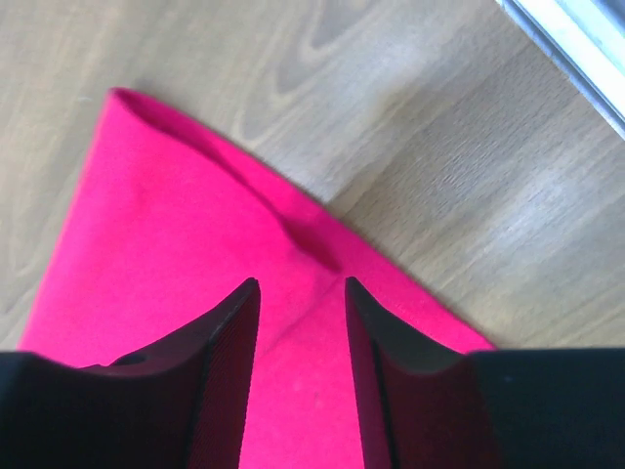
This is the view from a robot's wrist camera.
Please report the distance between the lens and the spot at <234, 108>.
Roughly 17.4 centimetres from the viewpoint.
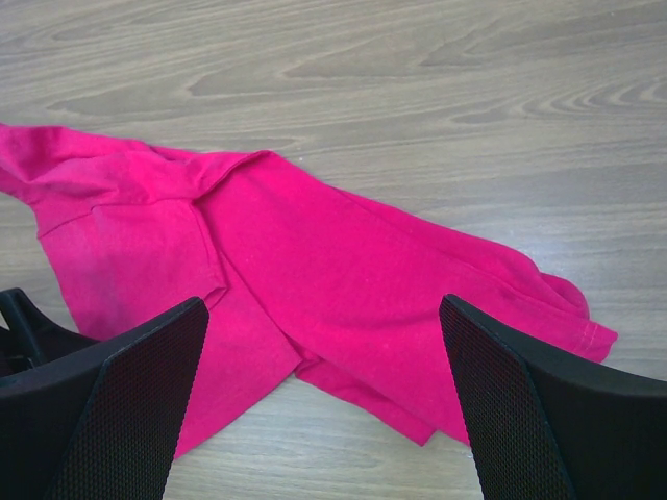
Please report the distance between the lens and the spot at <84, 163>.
Roughly 39.7 centimetres from the viewpoint.
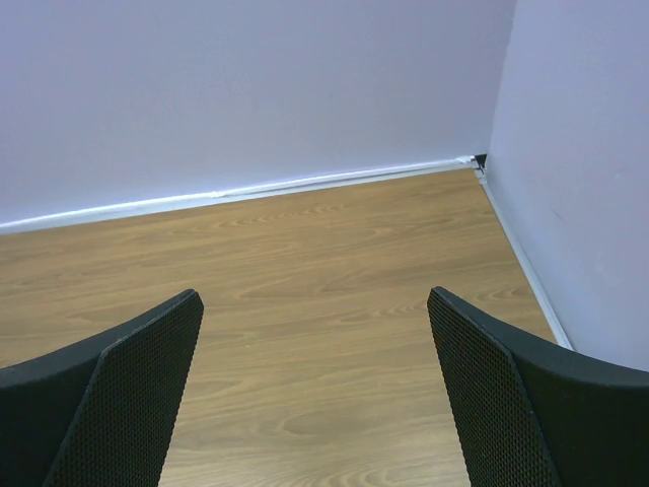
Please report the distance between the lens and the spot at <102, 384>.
Roughly 8.7 centimetres from the viewpoint.
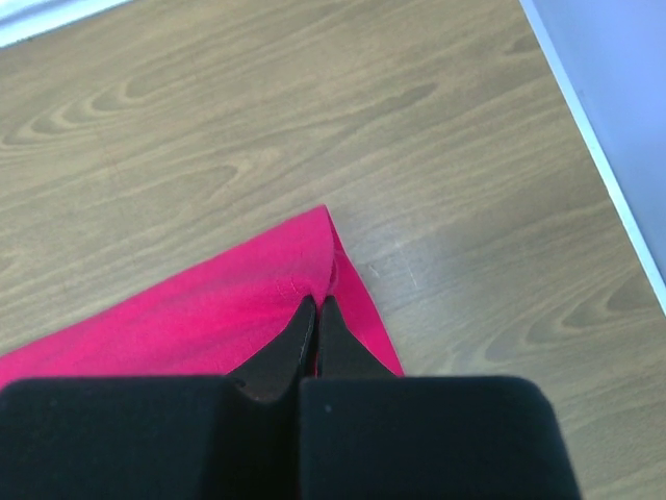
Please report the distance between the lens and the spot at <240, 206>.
Roughly 25.5 centimetres from the viewpoint.
